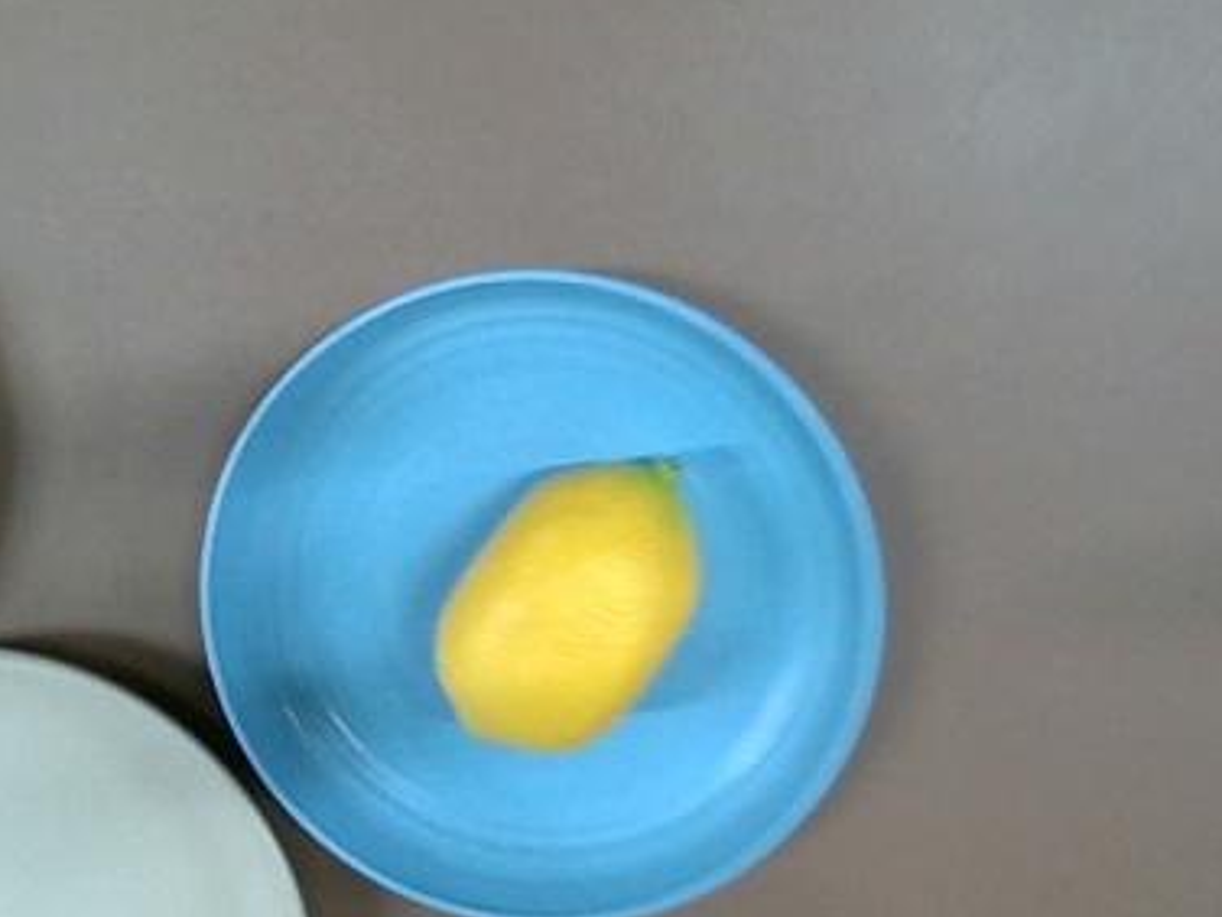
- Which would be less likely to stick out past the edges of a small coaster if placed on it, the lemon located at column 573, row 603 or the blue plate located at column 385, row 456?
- the lemon
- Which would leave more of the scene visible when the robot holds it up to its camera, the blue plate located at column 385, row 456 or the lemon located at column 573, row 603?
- the lemon
